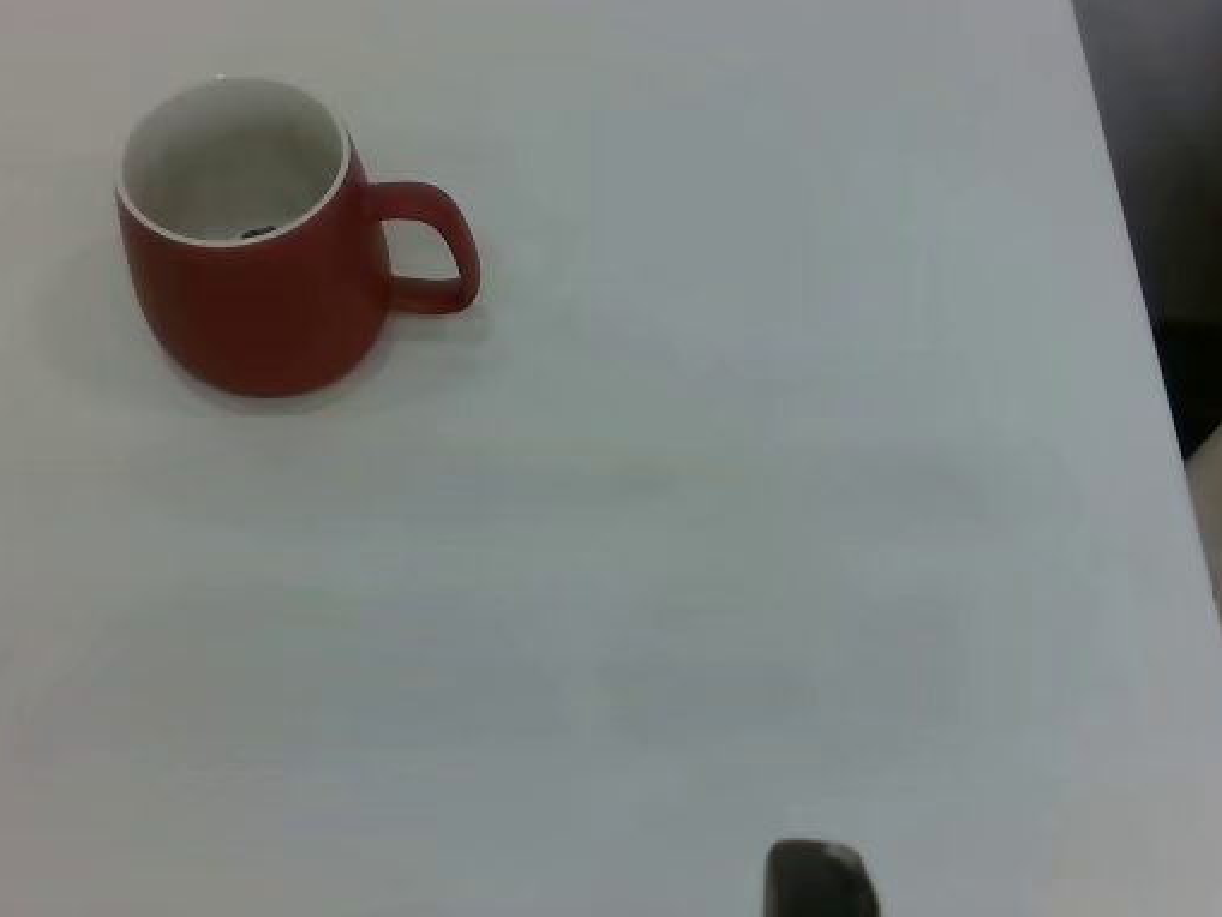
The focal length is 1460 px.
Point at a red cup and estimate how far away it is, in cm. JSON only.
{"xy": [267, 286], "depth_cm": 50.3}
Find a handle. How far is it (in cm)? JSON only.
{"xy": [402, 198], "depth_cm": 53.2}
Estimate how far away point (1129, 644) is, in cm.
52.1
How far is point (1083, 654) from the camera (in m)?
0.518
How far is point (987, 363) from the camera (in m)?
0.577
